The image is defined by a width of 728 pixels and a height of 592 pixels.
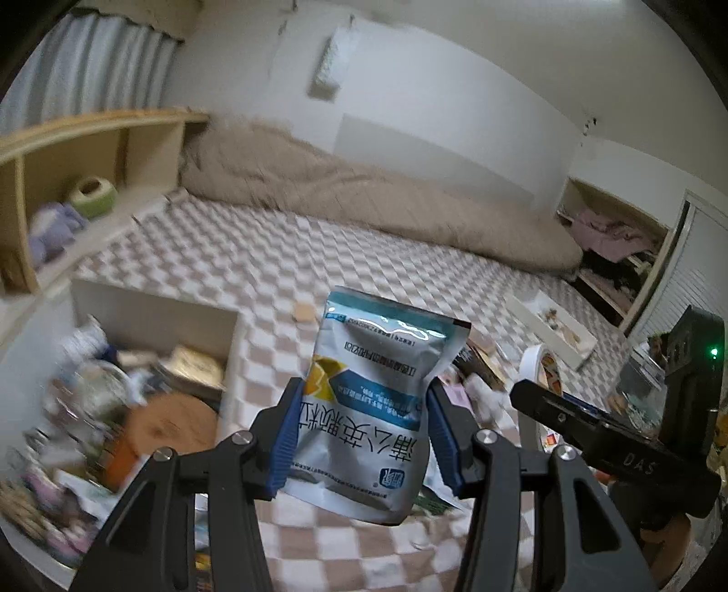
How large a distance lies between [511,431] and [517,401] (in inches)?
12.89

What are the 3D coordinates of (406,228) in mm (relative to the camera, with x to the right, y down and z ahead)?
(172, -317, 1012)

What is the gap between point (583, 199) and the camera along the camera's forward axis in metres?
1.317

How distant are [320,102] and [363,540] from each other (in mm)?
1369

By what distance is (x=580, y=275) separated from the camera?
1230 mm

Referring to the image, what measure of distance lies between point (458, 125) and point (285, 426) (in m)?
1.461

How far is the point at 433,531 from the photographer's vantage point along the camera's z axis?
0.235m

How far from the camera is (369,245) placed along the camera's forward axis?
0.878m

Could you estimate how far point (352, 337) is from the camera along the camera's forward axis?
0.376 feet

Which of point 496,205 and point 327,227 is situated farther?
point 496,205

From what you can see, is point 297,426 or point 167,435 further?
point 167,435

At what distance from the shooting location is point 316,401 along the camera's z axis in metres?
0.107

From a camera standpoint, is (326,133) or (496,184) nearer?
(326,133)

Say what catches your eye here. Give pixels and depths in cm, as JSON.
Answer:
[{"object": "open white box container", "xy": [155, 319], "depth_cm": 26.5}, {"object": "checked bedspread", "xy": [273, 255], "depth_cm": 64.9}, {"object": "glossy blue-and-white foil sachet", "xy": [378, 405], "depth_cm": 10.5}]

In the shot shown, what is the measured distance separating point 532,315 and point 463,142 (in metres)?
0.950

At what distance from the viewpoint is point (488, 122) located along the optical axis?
107.1 cm

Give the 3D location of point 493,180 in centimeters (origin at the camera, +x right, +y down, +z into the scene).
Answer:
(71.4, -71.2, 126.3)

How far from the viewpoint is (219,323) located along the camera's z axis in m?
0.288
